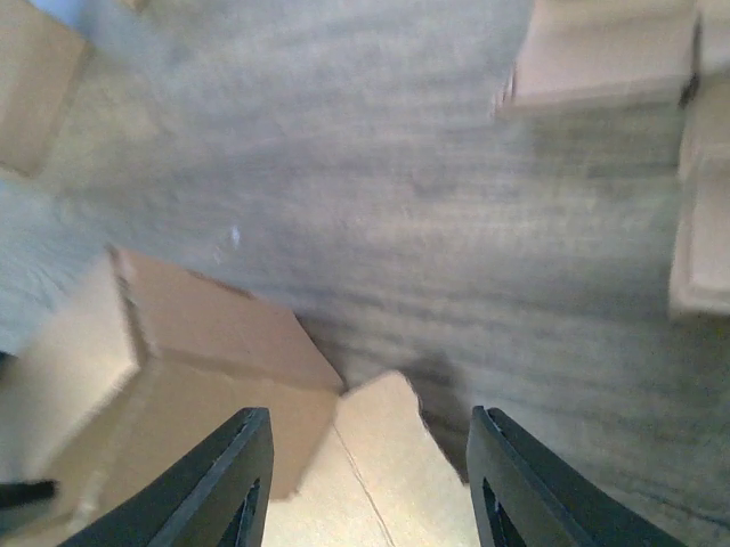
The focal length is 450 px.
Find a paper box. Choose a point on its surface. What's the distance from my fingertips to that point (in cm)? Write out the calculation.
Where the fingertips would meet: at (370, 434), depth ≈ 9.5 cm
Paper box: at (589, 56), depth ≈ 15.2 cm
Ahead = object depth - fingertip depth = 15.2 - 9.5 = 5.7 cm
Right of the fingertips ≈ 7.6 cm
Down from the fingertips ≈ -10.9 cm
Total distance = √(ahead² + right² + down²) = √(5.7² + 7.6² + (-10.9)²) = 14.5 cm
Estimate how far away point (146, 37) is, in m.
0.446
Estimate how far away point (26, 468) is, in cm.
13.9
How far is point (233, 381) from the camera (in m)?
0.139
